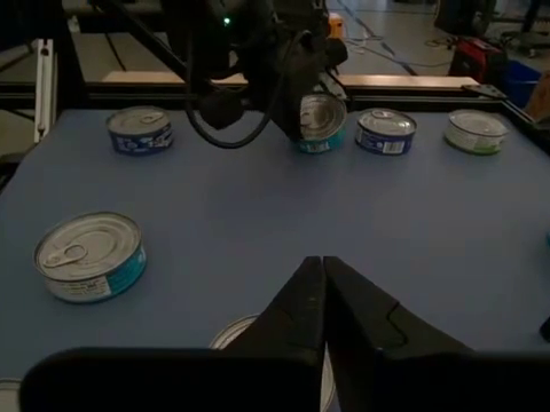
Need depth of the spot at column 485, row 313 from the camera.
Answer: 313 mm or so.
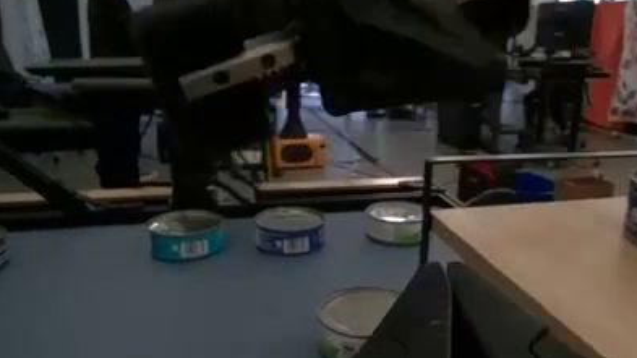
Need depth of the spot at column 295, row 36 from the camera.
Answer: 215 mm or so.
